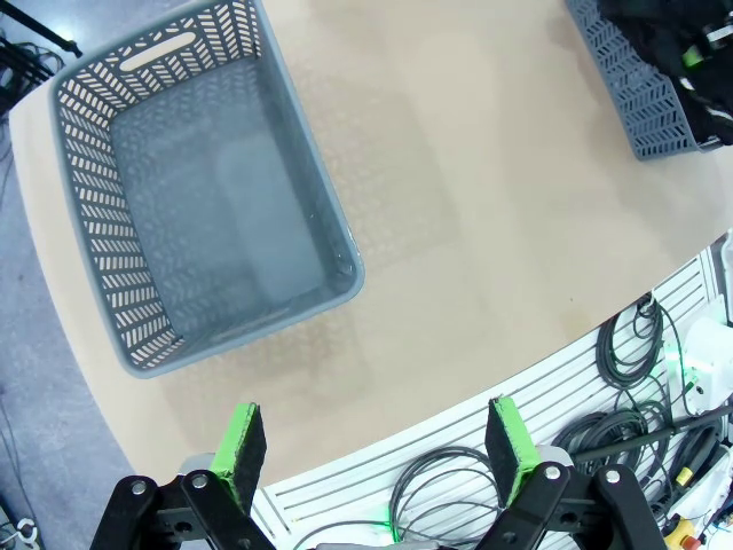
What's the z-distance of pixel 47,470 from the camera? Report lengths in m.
About 1.196 m from the camera.

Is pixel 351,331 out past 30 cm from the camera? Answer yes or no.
yes

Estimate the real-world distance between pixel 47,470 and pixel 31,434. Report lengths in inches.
~6.3 in

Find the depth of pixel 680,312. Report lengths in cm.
I'd estimate 66.9 cm.

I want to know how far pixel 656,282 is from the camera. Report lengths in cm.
It's roughly 50.1 cm from the lens.

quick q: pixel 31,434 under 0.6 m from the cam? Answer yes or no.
no

